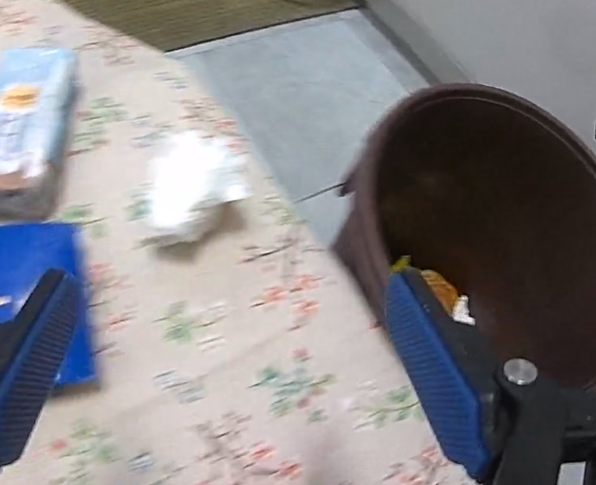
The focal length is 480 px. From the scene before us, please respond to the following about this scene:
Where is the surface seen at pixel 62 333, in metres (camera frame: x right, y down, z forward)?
(-0.053, 0.023, 0.100)

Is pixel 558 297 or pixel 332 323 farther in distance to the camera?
pixel 558 297

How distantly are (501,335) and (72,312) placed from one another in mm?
489

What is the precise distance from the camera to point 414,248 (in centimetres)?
54.7

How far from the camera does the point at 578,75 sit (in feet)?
1.699

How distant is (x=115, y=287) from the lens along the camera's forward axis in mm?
251

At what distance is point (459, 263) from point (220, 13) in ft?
1.834

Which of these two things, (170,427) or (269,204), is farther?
(269,204)

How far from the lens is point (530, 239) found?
44.1 cm

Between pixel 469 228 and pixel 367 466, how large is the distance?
314 millimetres

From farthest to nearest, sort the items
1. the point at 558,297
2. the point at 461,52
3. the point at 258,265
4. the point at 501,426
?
the point at 461,52 → the point at 558,297 → the point at 258,265 → the point at 501,426

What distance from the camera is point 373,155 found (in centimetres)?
29.6

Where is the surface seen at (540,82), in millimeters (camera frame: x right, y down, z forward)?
(340, -200, 573)

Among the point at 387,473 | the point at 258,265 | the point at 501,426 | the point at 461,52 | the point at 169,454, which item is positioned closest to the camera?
the point at 501,426

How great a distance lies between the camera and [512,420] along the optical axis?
74 mm

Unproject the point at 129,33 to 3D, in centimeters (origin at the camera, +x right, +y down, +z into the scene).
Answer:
(-26.4, -32.5, 67.0)

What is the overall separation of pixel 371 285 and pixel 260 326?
67mm

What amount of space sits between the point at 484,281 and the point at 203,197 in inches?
14.95

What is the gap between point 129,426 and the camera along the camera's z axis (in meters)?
0.222

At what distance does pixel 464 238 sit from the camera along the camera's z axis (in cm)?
50.3

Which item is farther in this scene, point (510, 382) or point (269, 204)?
point (269, 204)

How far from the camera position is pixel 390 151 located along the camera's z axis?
0.336 meters

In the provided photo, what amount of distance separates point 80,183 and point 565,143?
38.4 centimetres
